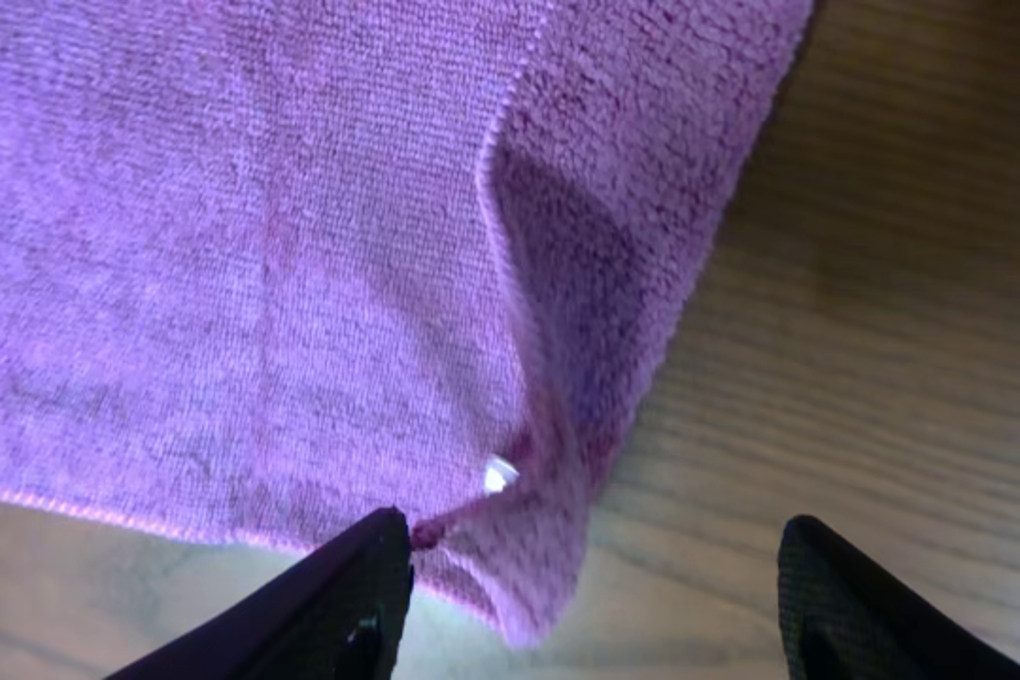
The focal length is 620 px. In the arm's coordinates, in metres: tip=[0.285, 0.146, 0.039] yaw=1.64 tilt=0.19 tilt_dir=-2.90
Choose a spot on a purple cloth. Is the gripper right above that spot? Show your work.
Purple cloth: pixel (359, 204)
Going straight down, the gripper lands at: (599, 436)
Offset right in the picture ~ -0.051 m
Offset up in the picture ~ 0.053 m
Picture right, in the arm's axes = (cos(yaw), sin(yaw)) = (cos(1.64), sin(1.64)) = (-0.069, 0.998)
Picture up, in the arm's axes = (-sin(yaw), cos(yaw)) = (-0.998, -0.069)
Move = offset right * picture right + offset up * picture up = -0.051 * (-0.069, 0.998) + 0.053 * (-0.998, -0.069) = (-0.049, -0.055) m
Target = tip + move = (0.285, 0.146) + (-0.049, -0.055) = (0.236, 0.091) m
Distance to move = sqrt((-0.049)**2 + (-0.055)**2) = 0.074 m
Lined up (within 0.02 m)? 0.074 >= 0.02, so no
